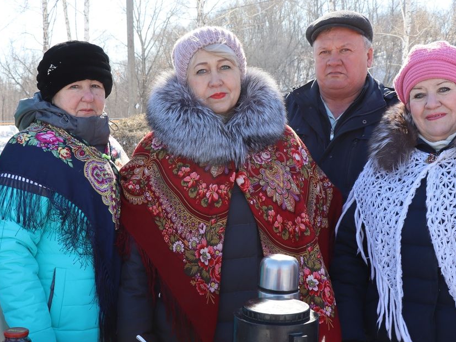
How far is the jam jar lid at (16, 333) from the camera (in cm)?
170.8
